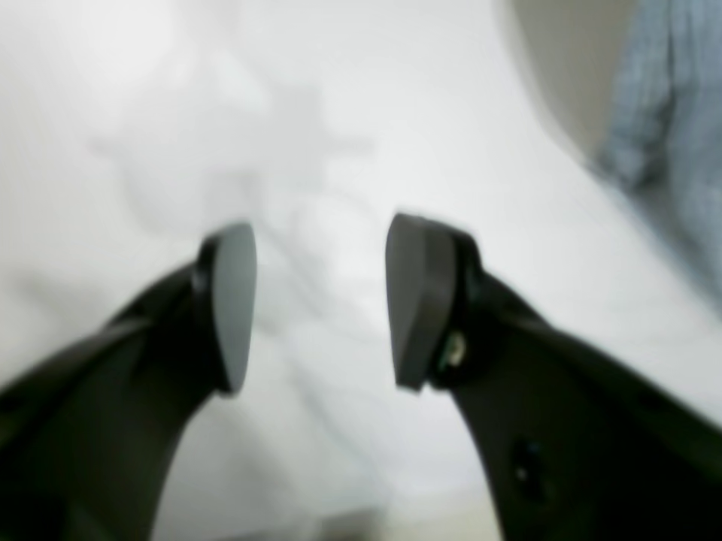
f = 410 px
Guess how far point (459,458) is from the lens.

38.1 centimeters

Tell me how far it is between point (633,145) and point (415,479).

33.3 centimeters

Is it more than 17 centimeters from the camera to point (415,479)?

yep

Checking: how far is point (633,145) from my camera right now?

30.3 centimeters

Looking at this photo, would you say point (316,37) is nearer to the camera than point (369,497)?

yep

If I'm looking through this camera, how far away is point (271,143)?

32.1 centimeters

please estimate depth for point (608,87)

29.8 centimeters

